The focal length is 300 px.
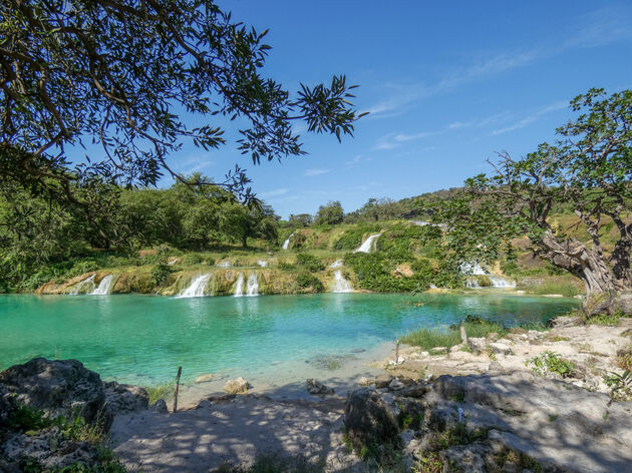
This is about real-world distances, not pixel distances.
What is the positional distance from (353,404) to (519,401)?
2.28 m

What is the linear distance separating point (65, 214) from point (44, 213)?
2.04 feet

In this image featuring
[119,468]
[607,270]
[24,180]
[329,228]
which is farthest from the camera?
[329,228]

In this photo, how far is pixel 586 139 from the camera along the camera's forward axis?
11008 millimetres

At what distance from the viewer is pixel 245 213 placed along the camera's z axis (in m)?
45.4

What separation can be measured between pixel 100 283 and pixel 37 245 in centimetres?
2761

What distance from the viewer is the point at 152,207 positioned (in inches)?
1640

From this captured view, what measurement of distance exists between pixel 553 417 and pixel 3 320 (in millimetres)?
23396

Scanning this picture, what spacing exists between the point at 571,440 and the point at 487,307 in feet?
57.0

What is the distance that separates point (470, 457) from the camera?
292 centimetres

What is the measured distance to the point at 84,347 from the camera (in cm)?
1162

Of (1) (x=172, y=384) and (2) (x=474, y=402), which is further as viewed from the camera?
(1) (x=172, y=384)

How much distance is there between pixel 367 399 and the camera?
15.1ft

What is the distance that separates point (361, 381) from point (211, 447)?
4.90 meters

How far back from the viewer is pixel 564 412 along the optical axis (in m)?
3.12

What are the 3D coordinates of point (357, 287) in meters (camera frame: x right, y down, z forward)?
(3.78, 4.60, 27.52)

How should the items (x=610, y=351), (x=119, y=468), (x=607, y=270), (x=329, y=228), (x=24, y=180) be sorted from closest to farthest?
(x=119, y=468) → (x=24, y=180) → (x=610, y=351) → (x=607, y=270) → (x=329, y=228)

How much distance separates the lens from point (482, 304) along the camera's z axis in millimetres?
19234

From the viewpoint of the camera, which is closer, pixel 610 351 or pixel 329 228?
pixel 610 351

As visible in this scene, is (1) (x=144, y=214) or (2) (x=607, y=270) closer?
(1) (x=144, y=214)

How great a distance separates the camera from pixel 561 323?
11414mm

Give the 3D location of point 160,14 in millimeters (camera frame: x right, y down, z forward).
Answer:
(-1514, -2157, 2939)

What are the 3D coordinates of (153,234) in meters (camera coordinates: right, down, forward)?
(-2.58, -0.02, 4.82)
